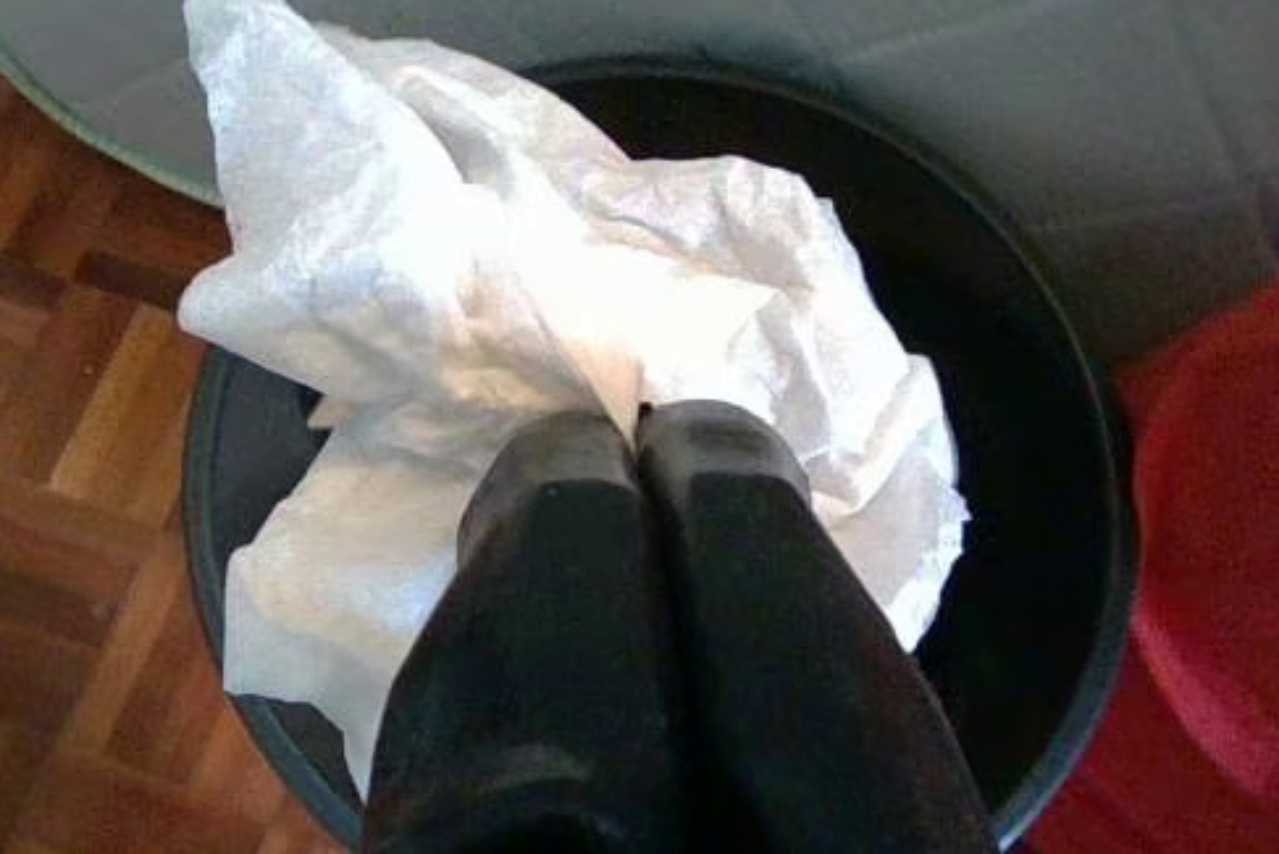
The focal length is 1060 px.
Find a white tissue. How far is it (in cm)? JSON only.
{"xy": [455, 258], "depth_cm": 10.1}
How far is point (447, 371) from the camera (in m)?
0.105
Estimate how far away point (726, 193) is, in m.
0.123
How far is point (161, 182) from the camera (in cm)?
66.2
